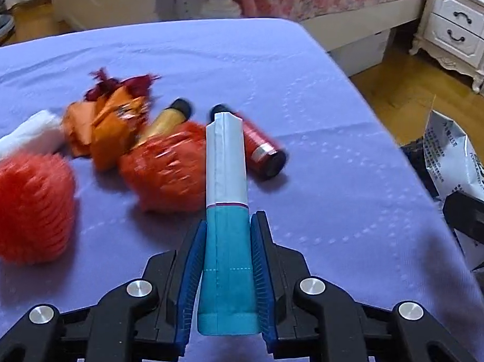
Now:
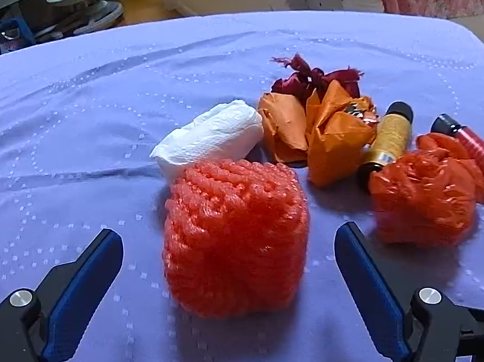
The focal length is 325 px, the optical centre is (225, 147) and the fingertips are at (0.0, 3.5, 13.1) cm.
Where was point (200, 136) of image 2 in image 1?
[13, 139]
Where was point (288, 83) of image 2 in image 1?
[92, 92]
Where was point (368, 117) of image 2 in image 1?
[129, 114]
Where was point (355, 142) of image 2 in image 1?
[114, 133]
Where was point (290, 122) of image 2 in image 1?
[84, 123]
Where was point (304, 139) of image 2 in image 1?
[90, 136]
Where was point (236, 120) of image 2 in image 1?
[37, 125]
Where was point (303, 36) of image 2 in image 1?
[130, 48]
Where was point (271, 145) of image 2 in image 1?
[71, 143]
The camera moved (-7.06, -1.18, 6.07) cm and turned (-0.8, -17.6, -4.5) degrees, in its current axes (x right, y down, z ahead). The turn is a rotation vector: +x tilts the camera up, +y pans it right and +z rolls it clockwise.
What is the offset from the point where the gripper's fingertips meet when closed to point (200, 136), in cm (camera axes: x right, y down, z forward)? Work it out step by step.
Same point in image 1: (13, 139)
Lens distortion: too large to triangulate
Estimated depth ≈ 16.8 cm
Right of the camera = (x − centre x) × depth ÷ focal length = (200 − 225) × 16.8 ÷ 325 = -1.3 cm
Down from the camera = (y − centre y) × depth ÷ focal length = (136 − 147) × 16.8 ÷ 325 = -0.6 cm
Offset = (right, down, depth) − fingertips = (-1.3, -0.6, 16.8) − (0.0, 3.5, 13.1) = (-1.3, -4.1, 3.7) cm
Is that point where the fingertips would close? no
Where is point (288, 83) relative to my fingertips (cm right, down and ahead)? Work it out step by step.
Same point in image 1: (92, 92)
Lens distortion: too large to triangulate
Estimated depth ≈ 22.2 cm
Right of the camera ≈ 4.4 cm
Down from the camera ≈ -4.5 cm
Offset = (right, down, depth) − fingertips = (4.4, -4.5, 22.2) − (0.0, 3.5, 13.1) = (4.4, -8.0, 9.1) cm
Is that point where the fingertips would close? no
